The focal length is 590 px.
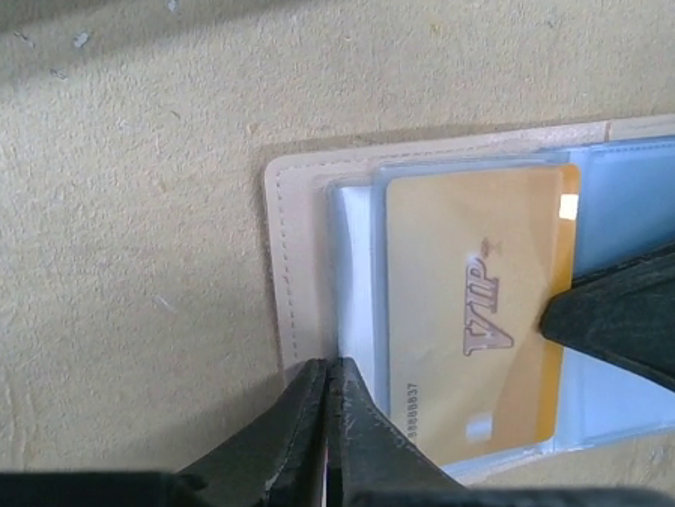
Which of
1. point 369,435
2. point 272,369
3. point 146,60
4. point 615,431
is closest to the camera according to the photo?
point 369,435

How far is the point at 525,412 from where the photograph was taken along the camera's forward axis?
16.9 cm

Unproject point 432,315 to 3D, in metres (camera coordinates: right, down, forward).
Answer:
(0.025, 0.016, 0.153)

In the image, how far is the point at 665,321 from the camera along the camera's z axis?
14.8 cm

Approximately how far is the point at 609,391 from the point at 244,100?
0.459 ft

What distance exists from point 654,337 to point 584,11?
3.57 inches

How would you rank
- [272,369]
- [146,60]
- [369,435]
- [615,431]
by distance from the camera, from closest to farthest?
[369,435] → [146,60] → [272,369] → [615,431]

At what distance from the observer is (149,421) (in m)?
0.141

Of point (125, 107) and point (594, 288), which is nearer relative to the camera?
point (125, 107)

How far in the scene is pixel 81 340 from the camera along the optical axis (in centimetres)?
13.3

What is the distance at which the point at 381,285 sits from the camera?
148 millimetres

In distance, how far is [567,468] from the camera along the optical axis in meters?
0.194

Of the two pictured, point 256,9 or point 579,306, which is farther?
point 579,306

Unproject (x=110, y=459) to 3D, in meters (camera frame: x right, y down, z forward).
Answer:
(-0.054, 0.049, 0.140)

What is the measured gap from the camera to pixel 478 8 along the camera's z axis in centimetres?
14.9

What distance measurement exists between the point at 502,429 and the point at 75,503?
0.155 metres

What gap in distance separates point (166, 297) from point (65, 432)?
0.127 feet

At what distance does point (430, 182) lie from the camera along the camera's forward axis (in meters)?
0.144

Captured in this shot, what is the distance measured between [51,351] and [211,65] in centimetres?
7.2

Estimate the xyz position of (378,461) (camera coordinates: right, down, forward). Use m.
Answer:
(0.006, 0.029, 0.081)

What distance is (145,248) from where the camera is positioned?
13.3 cm

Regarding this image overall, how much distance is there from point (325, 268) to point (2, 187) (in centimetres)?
7.3

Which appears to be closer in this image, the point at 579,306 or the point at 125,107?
the point at 125,107
